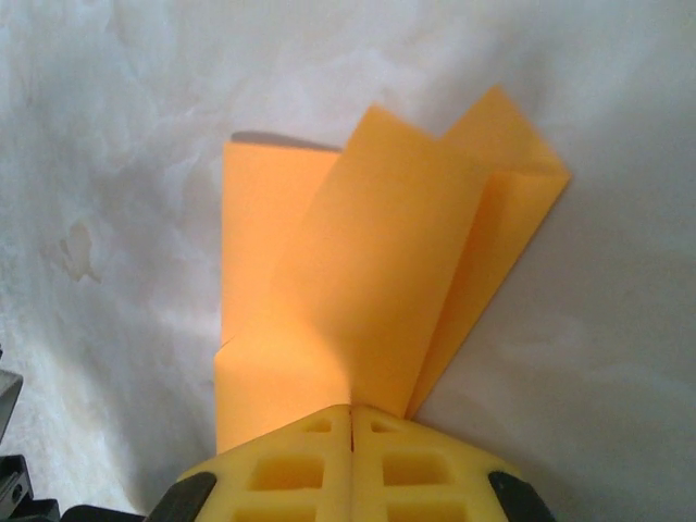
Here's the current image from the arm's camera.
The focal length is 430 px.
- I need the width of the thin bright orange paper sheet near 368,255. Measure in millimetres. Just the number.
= 56
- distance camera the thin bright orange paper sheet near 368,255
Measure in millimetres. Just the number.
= 80
